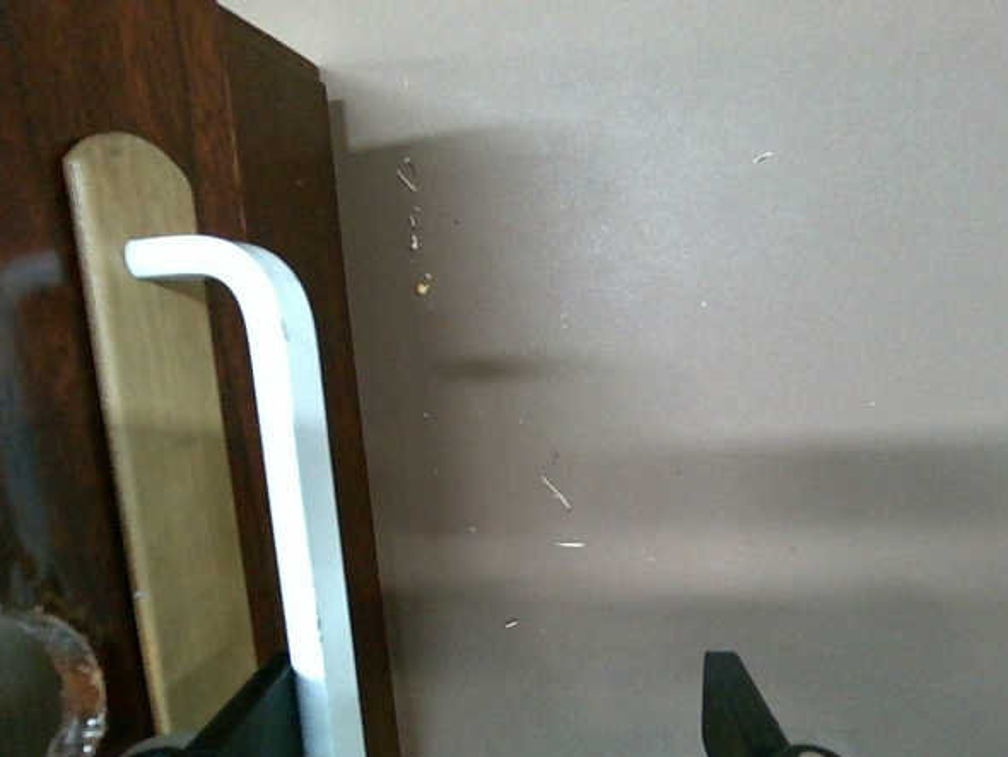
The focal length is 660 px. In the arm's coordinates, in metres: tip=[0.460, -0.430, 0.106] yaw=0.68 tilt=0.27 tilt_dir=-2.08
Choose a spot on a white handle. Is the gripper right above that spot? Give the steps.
White handle: at (267, 289)
Spot straight below the gripper: (597, 516)
Gap right in the image ≈ -0.042 m
Gap up in the image ≈ 0.093 m
Image right, in the arm's axes = (cos(yaw), sin(yaw)) = (cos(0.68), sin(0.68)) = (0.778, 0.629)
Image up, in the arm's axes = (-sin(yaw), cos(yaw)) = (-0.629, 0.778)
Move = gap right * image right + gap up * image up = -0.042 * (0.778, 0.629) + 0.093 * (-0.629, 0.778) = (-0.091, 0.046) m
New position = tip + move = (0.460, -0.430) + (-0.091, 0.046) = (0.369, -0.384) m
Length of the move = sqrt((-0.091)^2 + 0.046^2) = 0.102 m
Lined up (within 0.02 m)? 0.102 >= 0.02, so no
